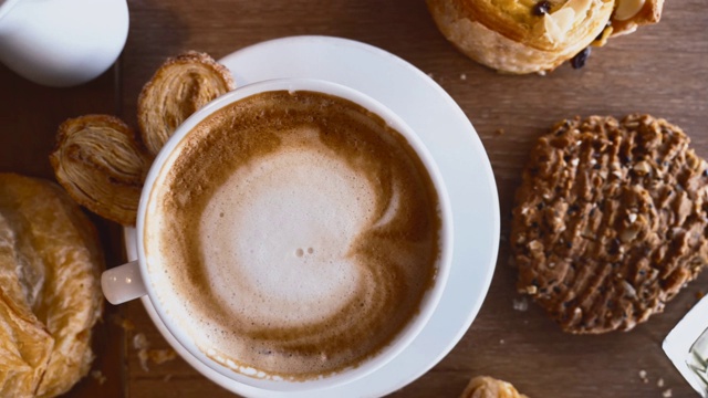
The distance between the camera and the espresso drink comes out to 39 centimetres.
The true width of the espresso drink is 10 centimetres.
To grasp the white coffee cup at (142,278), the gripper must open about 10 centimetres.
